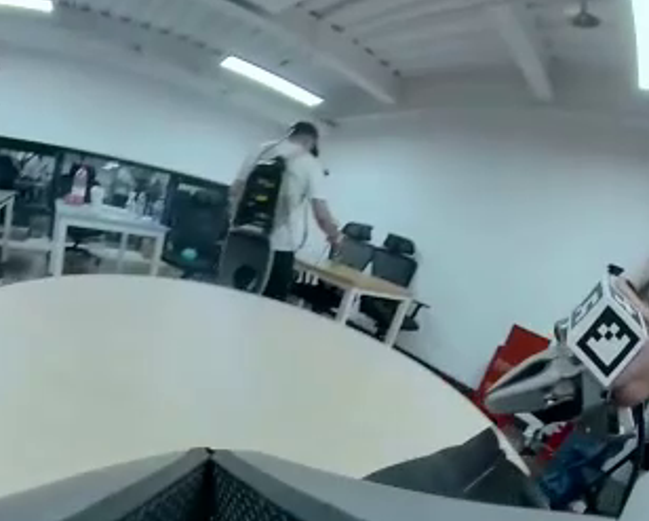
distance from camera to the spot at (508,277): 301 cm
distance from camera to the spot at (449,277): 338 cm
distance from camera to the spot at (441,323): 335 cm
